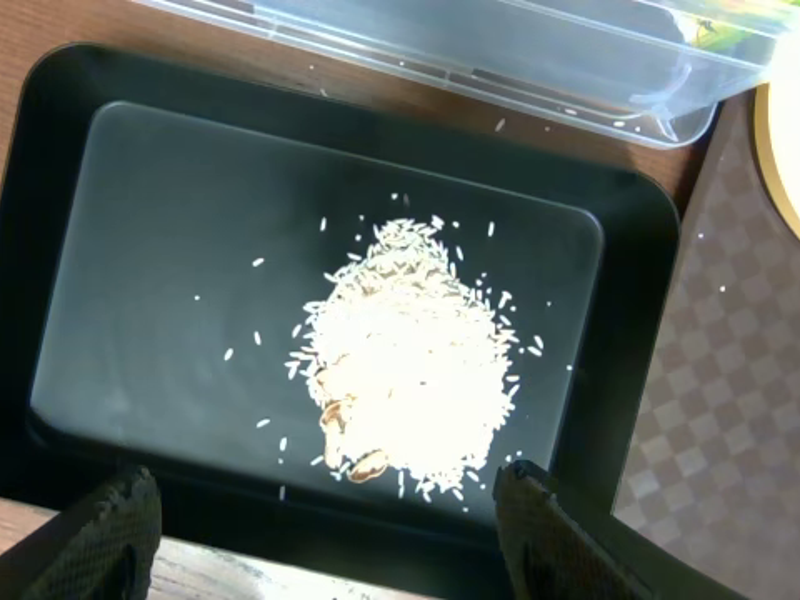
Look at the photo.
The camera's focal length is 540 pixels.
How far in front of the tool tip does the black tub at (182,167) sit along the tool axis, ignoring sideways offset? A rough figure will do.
182 millimetres in the pointing direction.
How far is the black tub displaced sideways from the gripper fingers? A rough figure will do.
65 millimetres to the left.
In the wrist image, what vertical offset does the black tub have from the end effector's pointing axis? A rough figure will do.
Around 17 millimetres up, I think.
